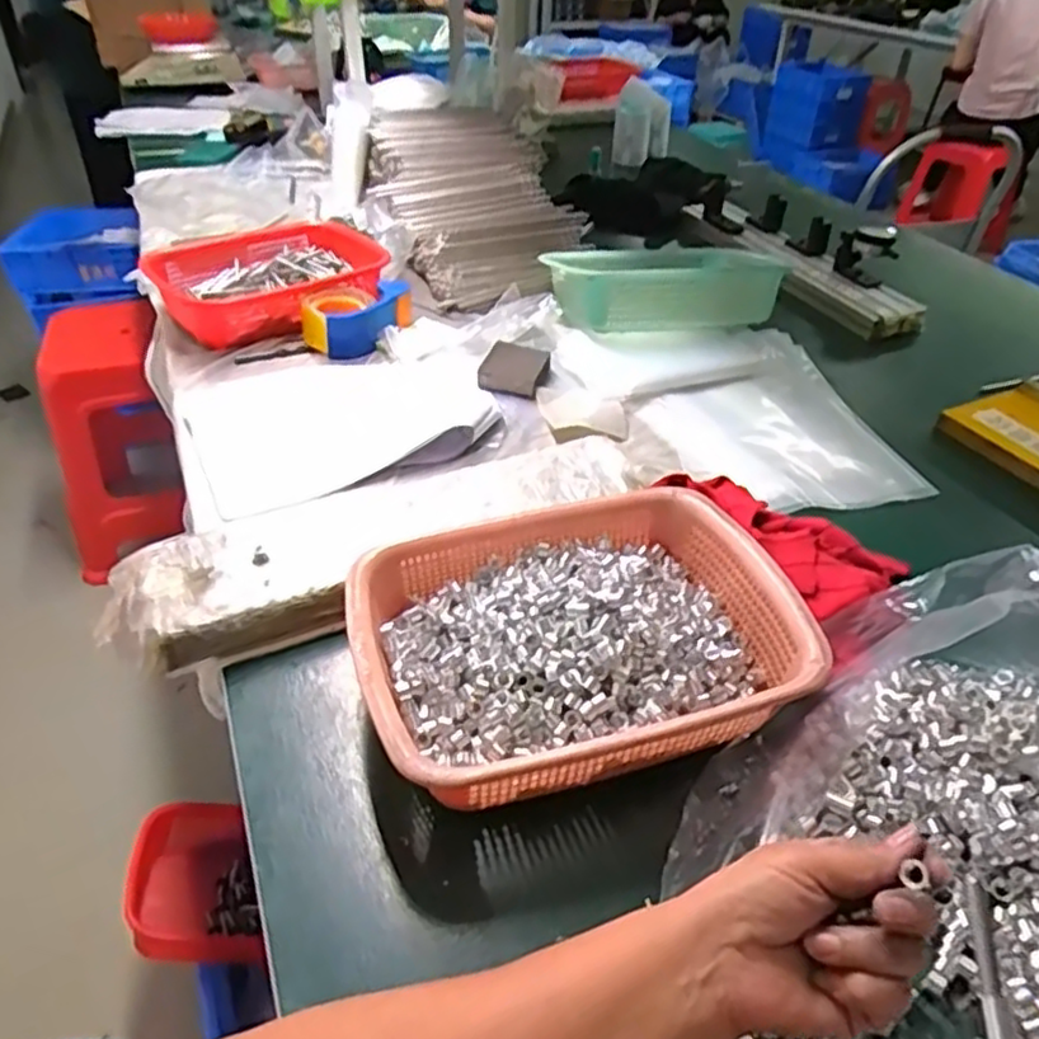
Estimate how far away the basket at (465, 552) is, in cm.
56.0
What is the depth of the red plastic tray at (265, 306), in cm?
107.8
